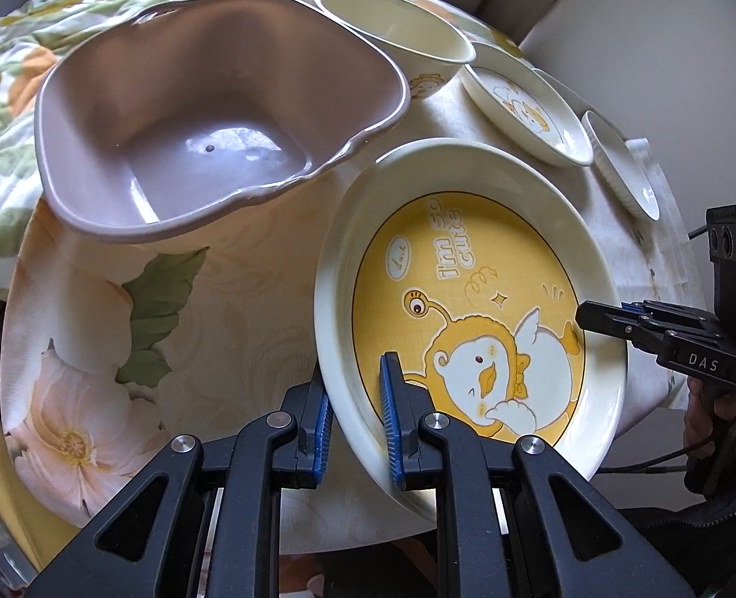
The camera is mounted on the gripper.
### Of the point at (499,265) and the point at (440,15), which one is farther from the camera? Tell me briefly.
The point at (440,15).

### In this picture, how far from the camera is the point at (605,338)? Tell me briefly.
Roughly 168 millimetres from the viewpoint.

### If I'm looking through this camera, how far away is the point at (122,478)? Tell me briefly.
84 millimetres.

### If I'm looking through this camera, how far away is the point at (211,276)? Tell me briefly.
124 millimetres, roughly.

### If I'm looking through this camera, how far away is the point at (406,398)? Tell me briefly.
The point at (406,398) sits about 94 millimetres away.

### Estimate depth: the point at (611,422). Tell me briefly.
Somewhere near 136 millimetres.

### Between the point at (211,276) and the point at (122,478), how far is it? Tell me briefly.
They're about 100 millimetres apart.

